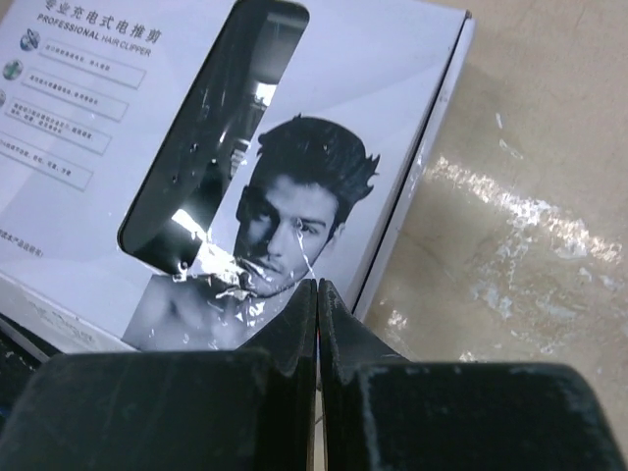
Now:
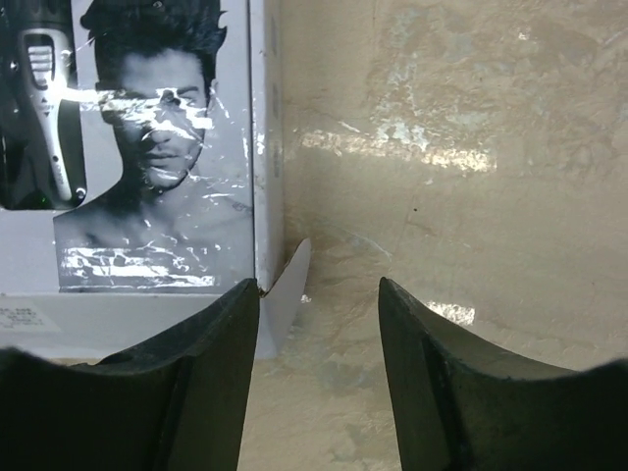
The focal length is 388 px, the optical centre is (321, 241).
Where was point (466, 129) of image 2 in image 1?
[550, 318]
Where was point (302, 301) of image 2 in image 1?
hidden
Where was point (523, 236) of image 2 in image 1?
hidden
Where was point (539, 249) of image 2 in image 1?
hidden
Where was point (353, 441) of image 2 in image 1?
out of view
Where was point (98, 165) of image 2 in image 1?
hidden
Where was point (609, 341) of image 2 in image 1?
out of view
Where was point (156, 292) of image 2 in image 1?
hidden
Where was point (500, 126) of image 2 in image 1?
[583, 329]
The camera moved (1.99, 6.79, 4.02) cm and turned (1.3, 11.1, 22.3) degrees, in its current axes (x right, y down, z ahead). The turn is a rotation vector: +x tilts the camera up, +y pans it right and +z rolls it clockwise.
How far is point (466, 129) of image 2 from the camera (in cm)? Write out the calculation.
In image 1: (550, 318)
Lens distortion: small
Corrected for the turn = (550, 318) rotated by (-1.3, -11.1, -22.3) degrees = (472, 249)
Disparity in y = 249 − 129 = 120 px
Pixels from centre = 249 − 241 = 8 px
Depth = (focal length × move down − pixels from centre × move ahead) ÷ disparity = (388 × 6.79 − 8 × 4.02) ÷ 120 = (2634.52 − 32.16) ÷ 120 = 2602.36 ÷ 120 = 21.7 cm
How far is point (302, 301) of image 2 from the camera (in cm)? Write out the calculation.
In image 1: hidden, so can't triangulate
Depth by eye ≈ 23.0 cm
